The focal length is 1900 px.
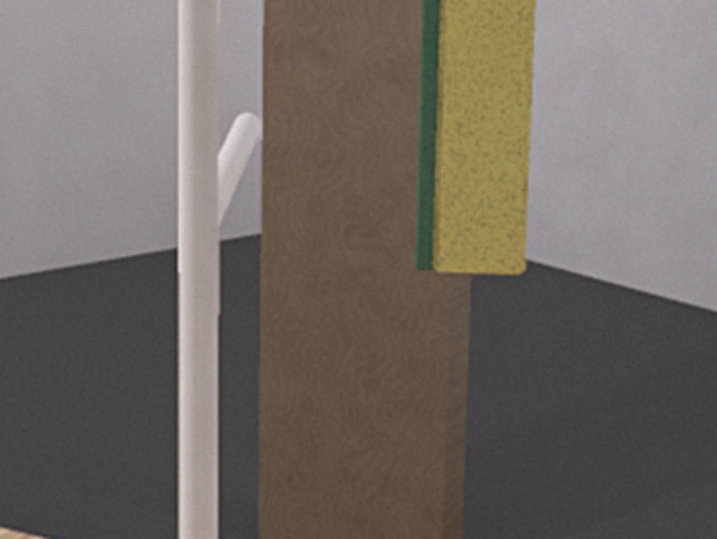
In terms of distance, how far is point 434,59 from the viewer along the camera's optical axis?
2.076 feet

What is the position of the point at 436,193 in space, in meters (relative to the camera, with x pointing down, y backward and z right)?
(-0.026, -0.645, 0.026)

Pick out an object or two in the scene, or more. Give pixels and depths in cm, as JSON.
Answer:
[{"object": "sponge", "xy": [475, 109], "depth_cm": 63.5}]

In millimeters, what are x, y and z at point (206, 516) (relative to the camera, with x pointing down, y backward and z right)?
(107, -829, -66)

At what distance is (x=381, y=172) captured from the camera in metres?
2.54

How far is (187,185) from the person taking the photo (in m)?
0.79

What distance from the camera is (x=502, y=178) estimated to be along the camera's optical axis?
64.0 cm

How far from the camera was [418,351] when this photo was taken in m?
2.58

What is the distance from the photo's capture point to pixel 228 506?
288.6cm

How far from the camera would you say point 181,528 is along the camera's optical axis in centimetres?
83.3

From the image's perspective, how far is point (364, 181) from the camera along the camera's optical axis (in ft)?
8.40
